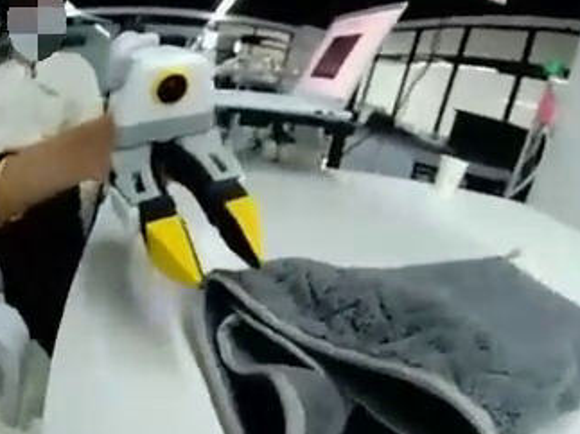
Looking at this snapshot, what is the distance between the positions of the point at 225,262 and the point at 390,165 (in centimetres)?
221.6

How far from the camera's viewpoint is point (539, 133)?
255.3cm

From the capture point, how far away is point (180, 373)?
19.4 centimetres

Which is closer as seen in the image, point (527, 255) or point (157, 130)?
point (157, 130)

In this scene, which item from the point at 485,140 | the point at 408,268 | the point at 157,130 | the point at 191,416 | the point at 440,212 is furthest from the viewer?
the point at 485,140

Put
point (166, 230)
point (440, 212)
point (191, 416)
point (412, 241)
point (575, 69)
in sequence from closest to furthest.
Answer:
point (191, 416) → point (166, 230) → point (412, 241) → point (440, 212) → point (575, 69)

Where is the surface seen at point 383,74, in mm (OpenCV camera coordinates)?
(1305, -2260, 5537)

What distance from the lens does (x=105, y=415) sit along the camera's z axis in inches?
6.14

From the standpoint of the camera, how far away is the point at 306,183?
2.174 feet

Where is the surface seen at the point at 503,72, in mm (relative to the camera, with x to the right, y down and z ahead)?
(2289, -1803, 3704)

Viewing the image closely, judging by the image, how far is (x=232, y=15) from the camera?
5.114 metres

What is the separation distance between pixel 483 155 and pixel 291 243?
10.385 ft

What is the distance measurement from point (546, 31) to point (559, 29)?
0.533 feet

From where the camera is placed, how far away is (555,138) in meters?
2.497

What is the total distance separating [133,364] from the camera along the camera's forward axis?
194mm

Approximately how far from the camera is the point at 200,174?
0.261m

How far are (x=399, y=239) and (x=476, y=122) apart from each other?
11.466ft

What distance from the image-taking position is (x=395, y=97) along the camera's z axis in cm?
530.7

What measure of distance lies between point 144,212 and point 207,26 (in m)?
5.837

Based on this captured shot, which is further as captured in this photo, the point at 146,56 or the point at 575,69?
the point at 575,69

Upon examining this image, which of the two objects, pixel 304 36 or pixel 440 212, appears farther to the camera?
pixel 304 36

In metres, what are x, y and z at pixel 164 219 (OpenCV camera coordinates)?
(-0.076, -0.001, 0.223)

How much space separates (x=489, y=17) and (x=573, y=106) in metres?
2.198
